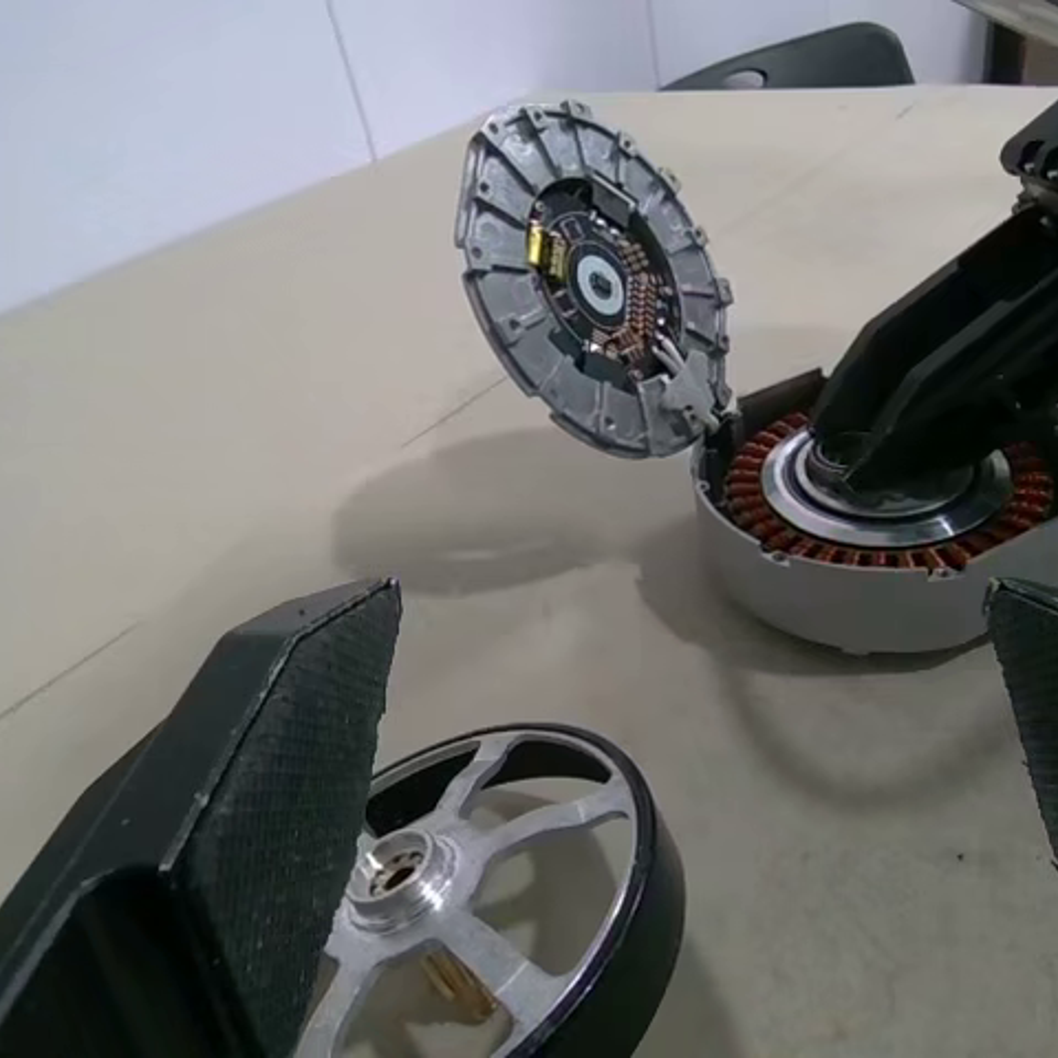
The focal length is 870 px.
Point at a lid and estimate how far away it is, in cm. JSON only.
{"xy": [596, 292], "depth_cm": 21.5}
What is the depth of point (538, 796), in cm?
17.7
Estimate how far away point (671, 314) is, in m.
0.23
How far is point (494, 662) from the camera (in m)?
0.22
